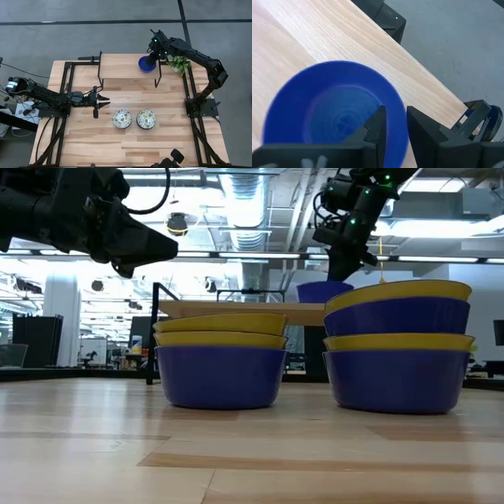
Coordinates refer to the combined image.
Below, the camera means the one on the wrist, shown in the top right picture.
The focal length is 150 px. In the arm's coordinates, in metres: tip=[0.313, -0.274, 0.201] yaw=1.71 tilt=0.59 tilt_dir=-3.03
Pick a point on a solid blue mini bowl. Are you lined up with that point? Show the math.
Solid blue mini bowl: at (325, 112)
Where the gripper would land: (389, 114)
Error right in the image ≈ -0.064 m
Error up in the image ≈ 0.001 m
Image right, in the arm's axes = (cos(yaw), sin(yaw)) = (cos(1.71), sin(1.71)) = (-0.139, 0.990)
Image up, in the arm's axes = (-sin(yaw), cos(yaw)) = (-0.990, -0.139)
Move = error right × image right + error up × image up = -0.064 × (-0.139, 0.990) + 0.001 × (-0.990, -0.139) = (0.008, -0.063) m
Goal = tip + move = (0.313, -0.274) + (0.008, -0.063) = (0.321, -0.337) m
Length of the move = √(0.008² + (-0.063)²) = 0.064 m
Lined up (within 0.02 m)? 0.064 ≥ 0.02, so no
